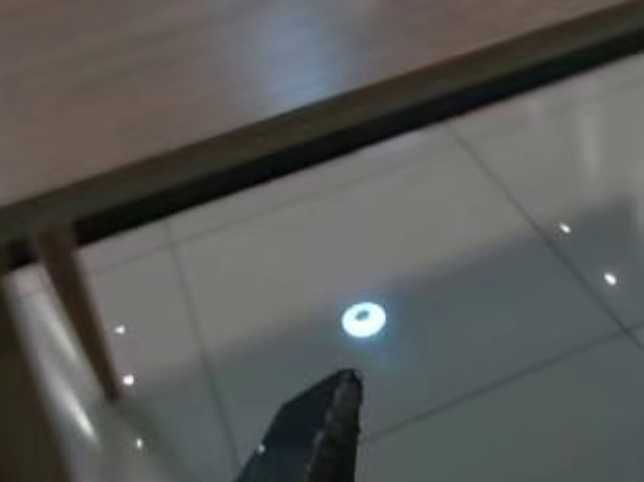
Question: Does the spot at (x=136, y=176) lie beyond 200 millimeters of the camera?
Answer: Yes

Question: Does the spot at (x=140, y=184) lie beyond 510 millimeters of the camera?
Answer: No

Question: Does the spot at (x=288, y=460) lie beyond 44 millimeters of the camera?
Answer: Yes

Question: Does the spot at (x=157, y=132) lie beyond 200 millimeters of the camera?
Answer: Yes

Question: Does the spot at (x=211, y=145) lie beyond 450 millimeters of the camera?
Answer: No

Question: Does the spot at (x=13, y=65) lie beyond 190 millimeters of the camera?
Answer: Yes

